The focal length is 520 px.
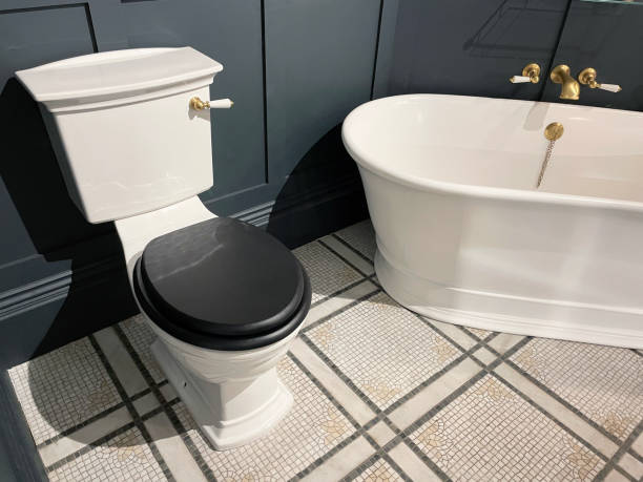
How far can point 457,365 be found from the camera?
163 cm

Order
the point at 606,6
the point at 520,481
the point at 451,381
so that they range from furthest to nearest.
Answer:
the point at 606,6 → the point at 451,381 → the point at 520,481

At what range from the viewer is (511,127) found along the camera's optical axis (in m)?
2.02

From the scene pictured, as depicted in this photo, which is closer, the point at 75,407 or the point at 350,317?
the point at 75,407

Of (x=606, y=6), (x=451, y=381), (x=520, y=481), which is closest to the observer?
(x=520, y=481)

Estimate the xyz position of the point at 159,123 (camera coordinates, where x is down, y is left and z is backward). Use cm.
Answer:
(-30, 41, -132)

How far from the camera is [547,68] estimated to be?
2.01 metres

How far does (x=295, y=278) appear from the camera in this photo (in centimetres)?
125

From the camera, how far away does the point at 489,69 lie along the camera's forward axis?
205 centimetres

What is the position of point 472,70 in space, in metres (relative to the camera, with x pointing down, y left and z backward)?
(-0.68, -0.60, -2.06)

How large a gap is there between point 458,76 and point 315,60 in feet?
2.08

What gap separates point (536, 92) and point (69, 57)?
1686 mm

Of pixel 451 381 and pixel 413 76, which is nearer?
pixel 451 381

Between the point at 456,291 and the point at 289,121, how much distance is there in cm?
83

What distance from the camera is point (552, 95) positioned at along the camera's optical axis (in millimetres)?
2059

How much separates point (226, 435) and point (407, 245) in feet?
2.65

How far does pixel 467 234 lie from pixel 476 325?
14.7 inches

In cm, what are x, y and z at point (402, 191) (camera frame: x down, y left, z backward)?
(-15, -24, -156)

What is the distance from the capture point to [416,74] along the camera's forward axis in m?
2.08

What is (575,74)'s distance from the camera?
6.52 feet

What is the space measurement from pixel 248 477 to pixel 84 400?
54cm

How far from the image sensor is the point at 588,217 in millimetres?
1469
